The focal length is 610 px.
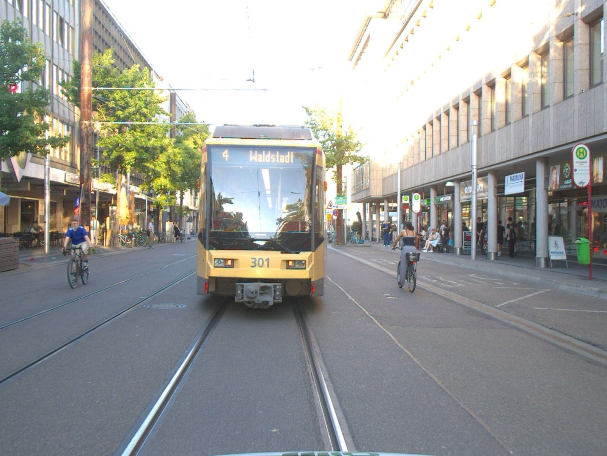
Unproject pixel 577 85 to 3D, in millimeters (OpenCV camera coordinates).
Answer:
(8483, -4188, 19018)

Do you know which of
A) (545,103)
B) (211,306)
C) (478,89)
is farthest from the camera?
(478,89)

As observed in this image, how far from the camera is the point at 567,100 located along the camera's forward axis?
19646 mm

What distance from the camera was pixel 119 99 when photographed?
34.3 meters

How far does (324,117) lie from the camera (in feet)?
160

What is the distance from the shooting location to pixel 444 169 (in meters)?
33.7

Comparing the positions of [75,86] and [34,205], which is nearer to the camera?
[75,86]

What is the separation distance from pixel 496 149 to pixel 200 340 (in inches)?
806

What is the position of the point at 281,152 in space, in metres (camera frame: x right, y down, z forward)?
(-0.38, -1.26, 10.72)

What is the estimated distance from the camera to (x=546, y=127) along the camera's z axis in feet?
69.5

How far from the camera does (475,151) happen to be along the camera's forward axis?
27.6m

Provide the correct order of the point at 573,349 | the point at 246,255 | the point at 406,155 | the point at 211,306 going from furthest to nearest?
the point at 406,155 → the point at 211,306 → the point at 246,255 → the point at 573,349

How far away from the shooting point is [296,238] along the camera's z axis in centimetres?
1024

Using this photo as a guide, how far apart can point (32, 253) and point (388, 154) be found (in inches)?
1223

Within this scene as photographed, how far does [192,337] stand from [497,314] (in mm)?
6205

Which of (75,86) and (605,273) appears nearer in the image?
(605,273)

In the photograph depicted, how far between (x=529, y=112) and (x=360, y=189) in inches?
1518

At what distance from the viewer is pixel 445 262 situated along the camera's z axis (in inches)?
1047

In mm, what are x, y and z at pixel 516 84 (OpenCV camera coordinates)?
(8348, -5358, 24025)

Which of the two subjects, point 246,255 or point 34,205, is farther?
point 34,205

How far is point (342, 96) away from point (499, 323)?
44.6 metres

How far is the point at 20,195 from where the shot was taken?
3219 cm

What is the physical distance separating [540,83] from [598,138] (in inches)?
200
